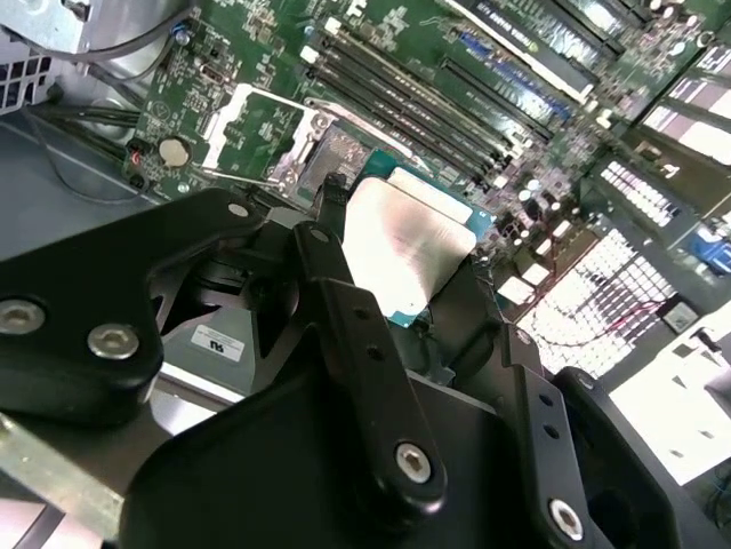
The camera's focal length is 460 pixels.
Point (666, 415) has a depth from the camera of 48 cm.
Point (109, 351) has a depth from the camera of 6 cm.
Point (692, 237) has a depth from the camera of 22 cm.
Point (711, 50) has a depth from the camera of 28 cm.
Point (521, 151) has a depth from the camera of 29 cm.
Point (270, 360) has a depth from the camera of 10 cm.
Seen from the camera, point (483, 514) lies at a depth of 7 cm.
The estimated distance from point (270, 360) to point (521, 151) is 25 cm.
